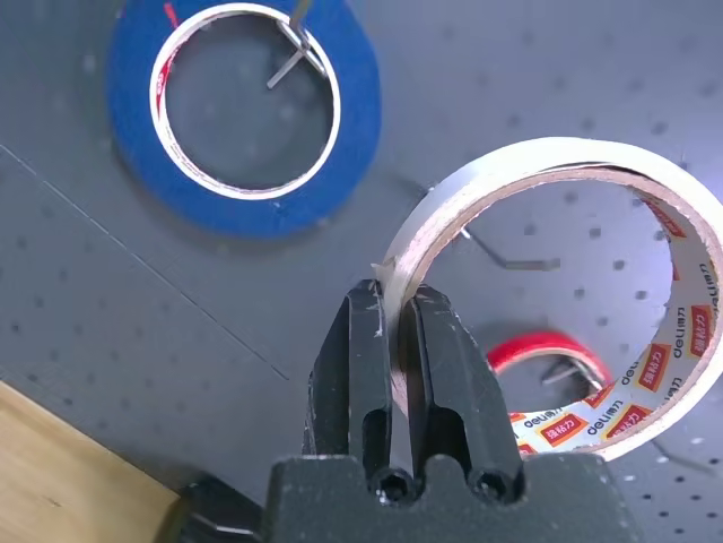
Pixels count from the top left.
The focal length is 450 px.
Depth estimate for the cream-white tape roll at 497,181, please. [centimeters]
Somewhere near 10.1 centimeters.
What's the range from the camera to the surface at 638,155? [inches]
The depth is 4.0 inches.
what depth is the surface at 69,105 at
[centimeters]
Around 19.7 centimeters.
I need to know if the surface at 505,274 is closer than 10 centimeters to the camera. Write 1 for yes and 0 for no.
0
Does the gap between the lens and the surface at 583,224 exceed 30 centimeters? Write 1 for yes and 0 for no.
0
